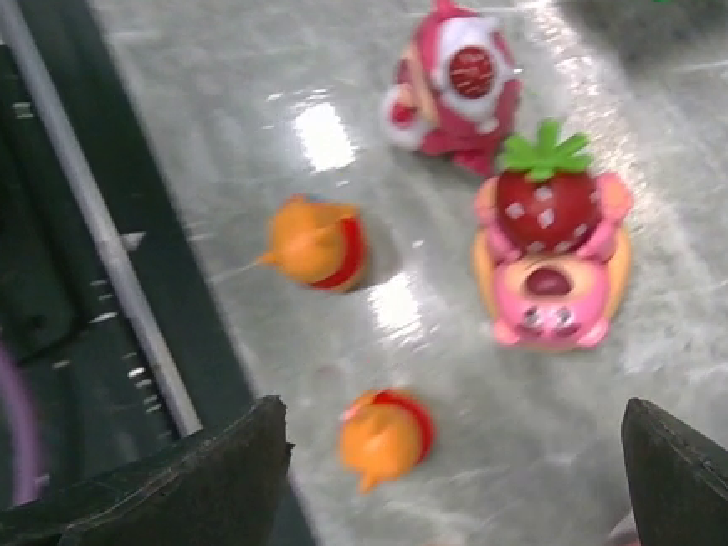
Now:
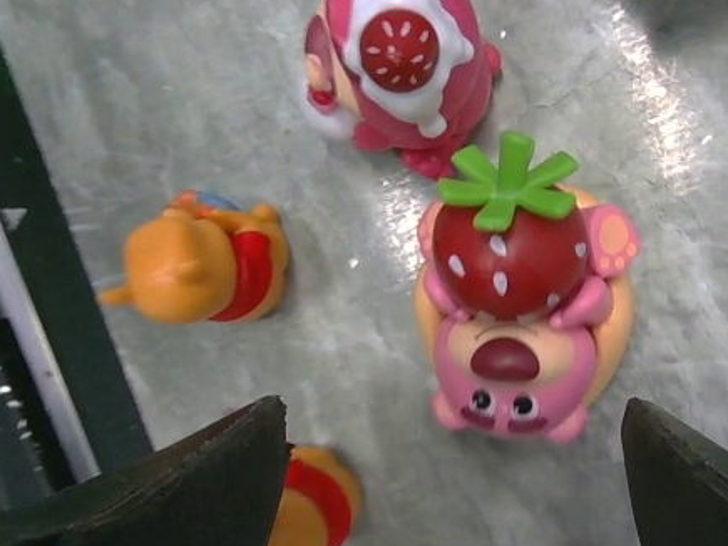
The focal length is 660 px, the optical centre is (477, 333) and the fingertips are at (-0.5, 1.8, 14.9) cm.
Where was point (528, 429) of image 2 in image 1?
[567, 333]
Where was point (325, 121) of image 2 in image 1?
[401, 135]
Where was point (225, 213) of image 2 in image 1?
[330, 205]
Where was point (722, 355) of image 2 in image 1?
[697, 285]
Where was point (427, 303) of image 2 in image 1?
[484, 257]
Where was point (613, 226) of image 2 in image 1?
[613, 188]
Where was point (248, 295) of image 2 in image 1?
[348, 265]
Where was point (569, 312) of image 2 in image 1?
[591, 243]
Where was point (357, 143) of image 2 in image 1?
[423, 150]
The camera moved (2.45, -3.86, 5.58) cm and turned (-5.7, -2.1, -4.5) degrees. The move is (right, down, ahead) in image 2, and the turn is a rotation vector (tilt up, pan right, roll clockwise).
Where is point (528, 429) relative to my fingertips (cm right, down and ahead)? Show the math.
Match in image 1: (567, 333)
Lens distortion: small
Corrected for the turn = (567, 333) rotated by (5.7, 2.1, 4.5) degrees = (595, 275)
Disparity in y = 275 − 429 = -154 px
Pixels from centre = 275 − 333 = -58 px
Depth = (focal length × move down − pixels from centre × move ahead) / disparity = (660 × (-3.86) − (-58) × 5.58) / (-154) = (-2547.6 − (-323.64)) / (-154) = -2223.96 / (-154) = 14.4 cm
Right of the camera = (x − centre x) × depth / focal length = (528 − 477) × 14.4 / 660 = 1.1 cm
Down from the camera = (y − centre y) × depth / focal length = (429 − 333) × 14.4 / 660 = 2.1 cm
From the fingertips = (right, down, depth) − fingertips = (1.1, 2.1, 14.4) − (-0.5, 1.8, 14.9) = (1.6, 0.3, -0.5) cm
Would the fingertips close on that exact spot? yes
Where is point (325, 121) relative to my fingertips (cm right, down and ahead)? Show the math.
Match in image 1: (401, 135)
Lens distortion: small
Corrected for the turn = (401, 135) rotated by (5.7, 2.1, 4.5) degrees = (442, 57)
Disparity in x = 442 − 325 = 117 px
Pixels from centre = 442 − 477 = -35 px
Depth = (focal length × move right − pixels from centre × move ahead) / disparity = (660 × 2.45 − (-35) × 5.58) / 117 = (1617 − (-195.3)) / 117 = 1812.3 / 117 = 15.5 cm
Right of the camera = (x − centre x) × depth / focal length = (325 − 477) × 15.5 / 660 = -3.6 cm
Down from the camera = (y − centre y) × depth / focal length = (121 − 333) × 15.5 / 660 = -5.0 cm
From the fingertips = (right, down, depth) − fingertips = (-3.6, -5.0, 15.5) − (-0.5, 1.8, 14.9) = (-3.1, -6.8, 0.6) cm
Would the fingertips close on that exact spot? no
